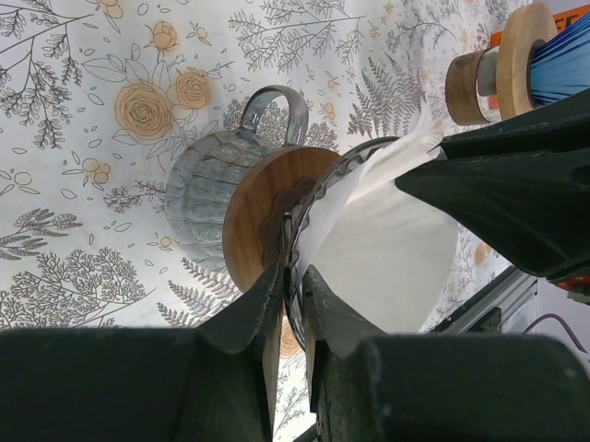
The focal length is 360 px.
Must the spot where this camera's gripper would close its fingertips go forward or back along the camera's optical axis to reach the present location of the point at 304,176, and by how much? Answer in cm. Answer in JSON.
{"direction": "forward", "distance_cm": 4.3}

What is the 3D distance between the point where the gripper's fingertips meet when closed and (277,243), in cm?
4.4

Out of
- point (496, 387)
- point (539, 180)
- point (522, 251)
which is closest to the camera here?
point (496, 387)

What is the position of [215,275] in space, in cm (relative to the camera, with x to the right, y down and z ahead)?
(-6.6, 4.2, 29.5)

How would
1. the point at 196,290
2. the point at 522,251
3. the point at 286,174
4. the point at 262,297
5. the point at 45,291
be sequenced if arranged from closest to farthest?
1. the point at 262,297
2. the point at 522,251
3. the point at 286,174
4. the point at 45,291
5. the point at 196,290

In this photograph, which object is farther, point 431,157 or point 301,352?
point 301,352

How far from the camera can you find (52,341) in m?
0.033

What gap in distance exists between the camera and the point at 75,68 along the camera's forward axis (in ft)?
0.720

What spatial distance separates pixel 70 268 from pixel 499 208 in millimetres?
246

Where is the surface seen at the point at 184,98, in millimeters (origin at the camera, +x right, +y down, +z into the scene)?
(-82, -93, 265)

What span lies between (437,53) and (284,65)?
261mm

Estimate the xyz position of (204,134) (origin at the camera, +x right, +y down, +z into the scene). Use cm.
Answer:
(-7.1, -6.9, 27.7)

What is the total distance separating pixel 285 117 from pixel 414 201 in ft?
0.599

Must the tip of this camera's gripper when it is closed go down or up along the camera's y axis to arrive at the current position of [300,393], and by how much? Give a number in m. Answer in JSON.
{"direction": "down", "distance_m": 0.155}

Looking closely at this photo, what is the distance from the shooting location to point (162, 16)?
0.816ft

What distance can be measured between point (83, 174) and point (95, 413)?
0.237 metres

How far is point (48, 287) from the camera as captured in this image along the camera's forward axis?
222 mm

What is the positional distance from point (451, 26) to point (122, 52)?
17.22 inches

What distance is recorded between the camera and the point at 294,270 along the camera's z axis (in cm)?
13.5

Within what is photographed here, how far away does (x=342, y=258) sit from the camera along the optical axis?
0.164 metres

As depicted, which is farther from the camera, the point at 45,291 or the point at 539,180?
the point at 45,291

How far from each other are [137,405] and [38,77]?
0.248 metres

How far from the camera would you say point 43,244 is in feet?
0.716

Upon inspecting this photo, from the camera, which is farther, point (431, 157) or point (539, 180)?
point (431, 157)

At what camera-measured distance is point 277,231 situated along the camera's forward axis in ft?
0.620

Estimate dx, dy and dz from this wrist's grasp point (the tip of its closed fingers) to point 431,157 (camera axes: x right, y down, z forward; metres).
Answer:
(0.064, -0.050, 0.016)

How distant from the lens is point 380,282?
0.174 metres
